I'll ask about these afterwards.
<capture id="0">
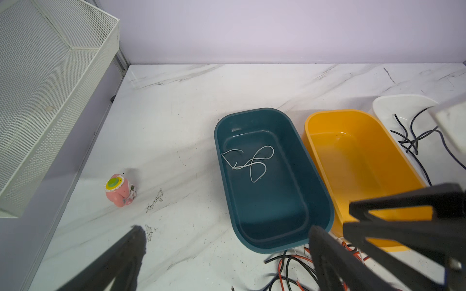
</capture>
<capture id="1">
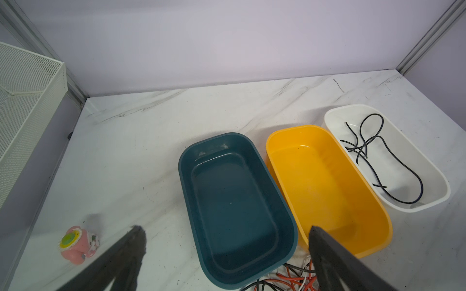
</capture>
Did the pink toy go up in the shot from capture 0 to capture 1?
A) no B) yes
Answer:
A)
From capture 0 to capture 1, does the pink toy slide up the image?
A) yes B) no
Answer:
B)
